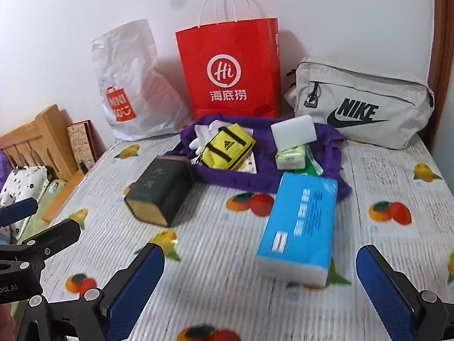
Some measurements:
How wide must the gripper open to fit around the yellow pouch (cm)?
=> 7.8 cm
How long is the white sponge block (cm)?
=> 8.2 cm
Next, the distance between the blue tissue pack at (296, 243) and the purple cloth at (325, 150). Answer in cm.
=> 25.1 cm
Can you tell how far the white sponge block is from the camera (cm)?
=> 44.1 cm
Check whether the white sponge block measures more than 10 cm from side to side. Reply YES or NO.
=> NO
